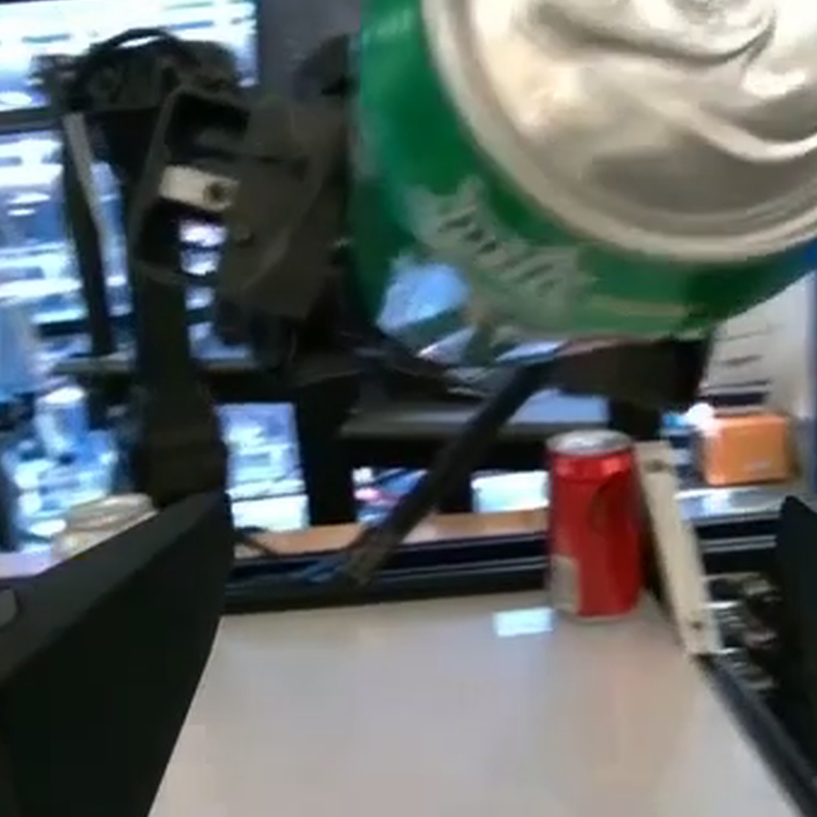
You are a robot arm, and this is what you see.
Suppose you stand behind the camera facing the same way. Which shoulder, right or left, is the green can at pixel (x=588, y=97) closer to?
right

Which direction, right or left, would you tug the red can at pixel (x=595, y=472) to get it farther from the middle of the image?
right

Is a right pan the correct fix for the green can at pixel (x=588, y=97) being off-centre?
yes

